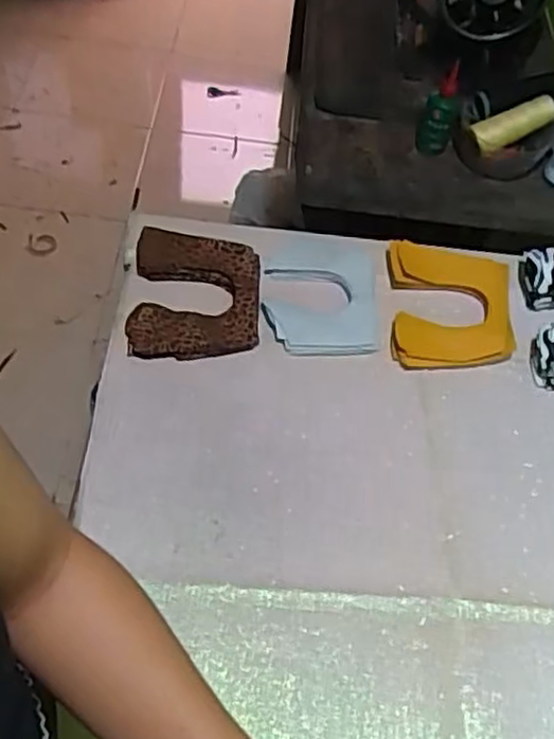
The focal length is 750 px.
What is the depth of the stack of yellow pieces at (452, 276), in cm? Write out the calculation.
Endpoints: (391, 332), (514, 333)
Physical size: about 13.1 cm
Apparent size = sqrt((514 - 391)^2 + (333 - 332)^2) = 123 px
Depth = focal length * physical size / apparent size = 750 * 13.1 / 123 = 79.9 cm
